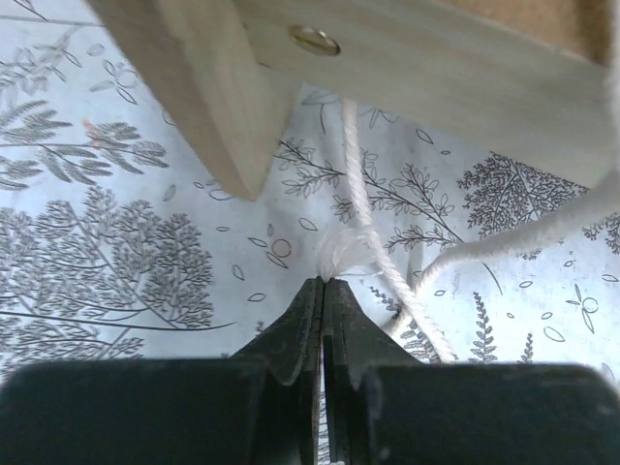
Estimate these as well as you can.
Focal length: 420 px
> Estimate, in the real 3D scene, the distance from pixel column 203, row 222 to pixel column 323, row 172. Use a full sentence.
In the real scene, pixel column 203, row 222 and pixel column 323, row 172 are separated by 52 mm, point to point.
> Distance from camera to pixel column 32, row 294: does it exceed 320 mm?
No
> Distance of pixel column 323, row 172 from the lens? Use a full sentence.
The range from the camera to pixel column 323, row 172 is 172 mm.
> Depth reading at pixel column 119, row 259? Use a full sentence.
Pixel column 119, row 259 sits 165 mm from the camera.
